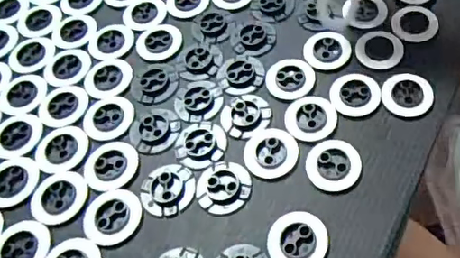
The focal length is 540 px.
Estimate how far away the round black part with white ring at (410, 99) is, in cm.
30.3
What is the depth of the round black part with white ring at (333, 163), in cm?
28.0
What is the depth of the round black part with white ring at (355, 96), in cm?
30.5
